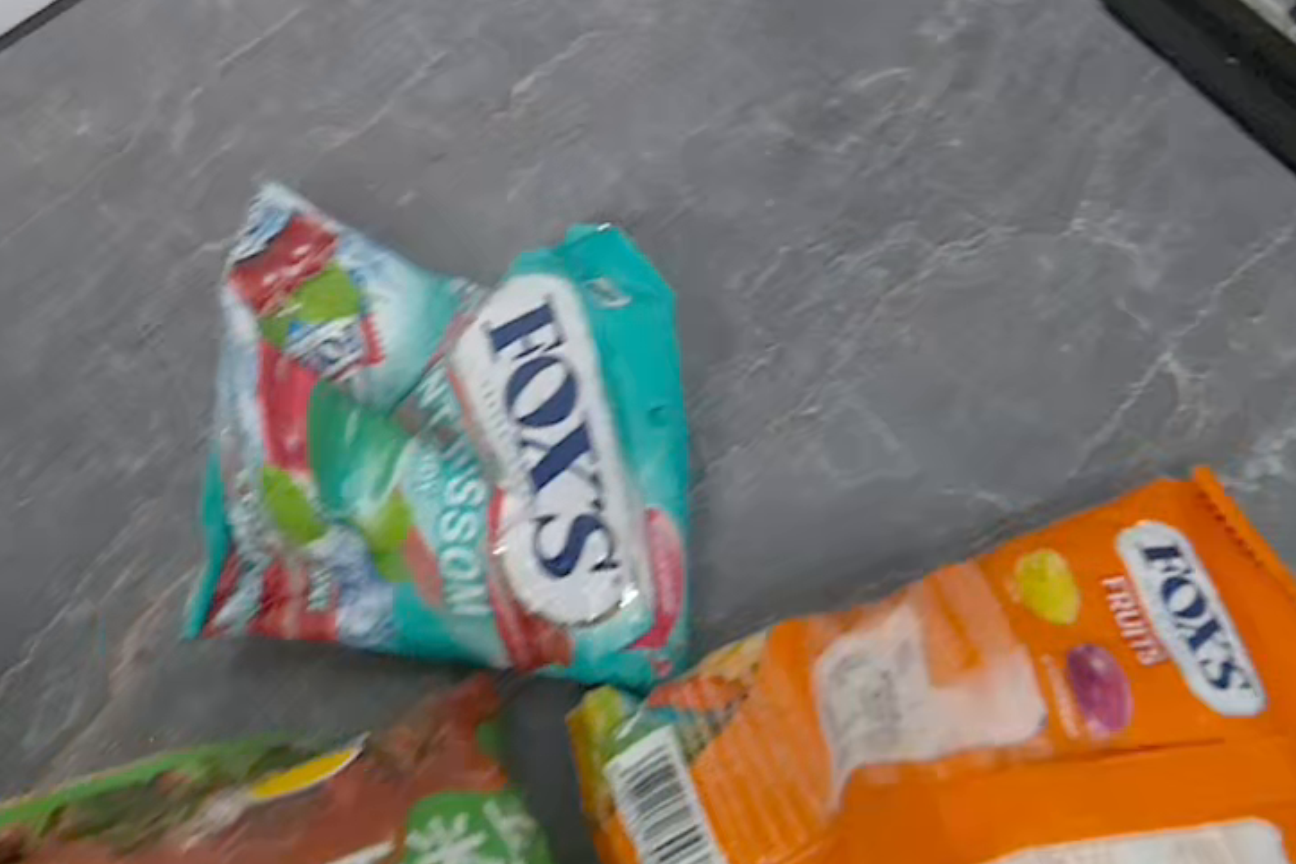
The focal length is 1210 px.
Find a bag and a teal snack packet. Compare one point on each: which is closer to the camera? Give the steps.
Bag: pixel (1031, 809), depth ≈ 22.7 cm
Teal snack packet: pixel (447, 481), depth ≈ 29.2 cm
Compare the depths: 22.7 < 29.2
Closer: bag
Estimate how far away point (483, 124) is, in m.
0.410
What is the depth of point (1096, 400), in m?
0.300
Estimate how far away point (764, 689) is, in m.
0.264
